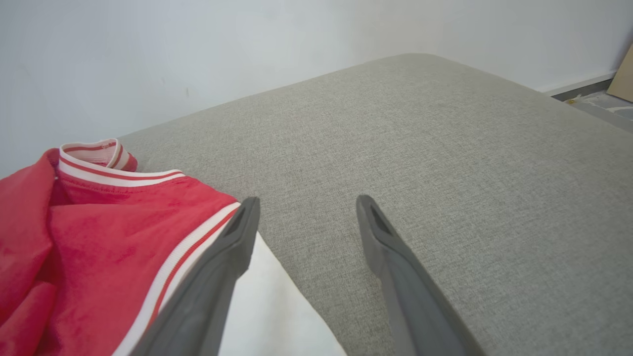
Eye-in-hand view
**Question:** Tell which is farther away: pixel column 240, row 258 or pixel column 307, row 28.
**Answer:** pixel column 307, row 28

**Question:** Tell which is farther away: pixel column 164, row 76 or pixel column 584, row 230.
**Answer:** pixel column 164, row 76

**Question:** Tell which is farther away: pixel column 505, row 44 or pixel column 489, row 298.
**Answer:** pixel column 505, row 44

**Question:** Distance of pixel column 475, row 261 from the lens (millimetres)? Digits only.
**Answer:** 132

